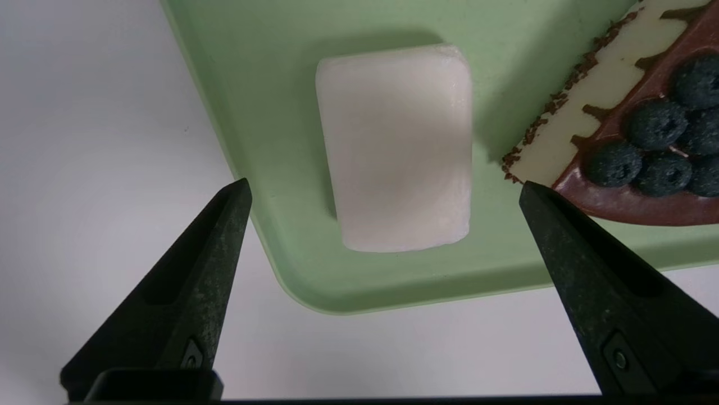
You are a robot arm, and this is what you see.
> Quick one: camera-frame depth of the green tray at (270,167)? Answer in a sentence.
The camera is separated from the green tray at (270,167) by 7.0 inches.
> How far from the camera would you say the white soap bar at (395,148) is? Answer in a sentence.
The distance between the lens and the white soap bar at (395,148) is 5.6 inches.
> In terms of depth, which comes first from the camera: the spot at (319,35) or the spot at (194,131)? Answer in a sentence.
The spot at (319,35) and the spot at (194,131) differ in depth, and the closer of them is the spot at (319,35).
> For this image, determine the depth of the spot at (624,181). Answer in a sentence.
From the lens, the spot at (624,181) is about 4.7 inches away.
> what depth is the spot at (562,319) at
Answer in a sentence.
The distance between the lens and the spot at (562,319) is 8.3 inches.
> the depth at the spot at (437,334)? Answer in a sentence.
The range from the camera to the spot at (437,334) is 8.8 inches.
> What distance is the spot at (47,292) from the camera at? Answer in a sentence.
The spot at (47,292) is at a depth of 9.0 inches.
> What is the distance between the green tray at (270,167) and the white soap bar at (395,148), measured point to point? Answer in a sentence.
The segment joining the green tray at (270,167) and the white soap bar at (395,148) has a length of 2.7 inches.
